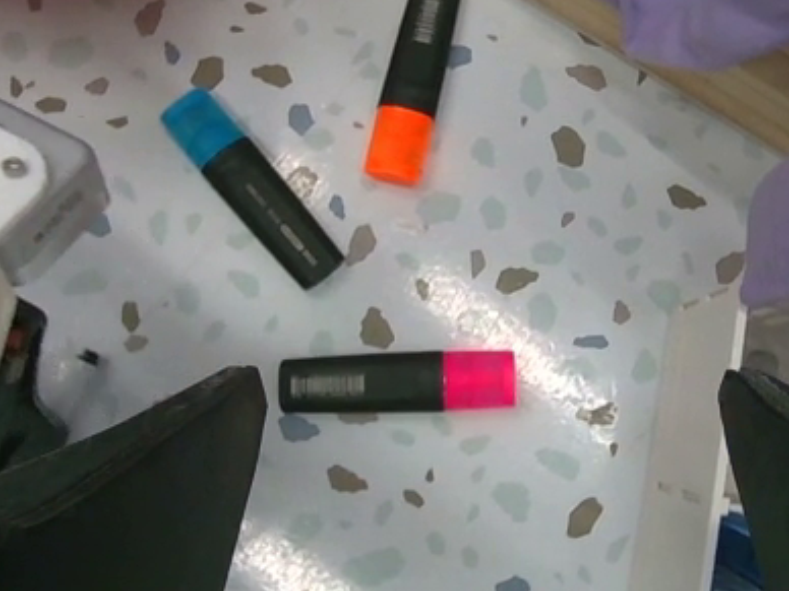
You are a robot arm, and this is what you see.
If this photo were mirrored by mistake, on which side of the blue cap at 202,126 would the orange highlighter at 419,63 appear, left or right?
left
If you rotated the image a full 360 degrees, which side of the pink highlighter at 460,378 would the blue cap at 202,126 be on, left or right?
left
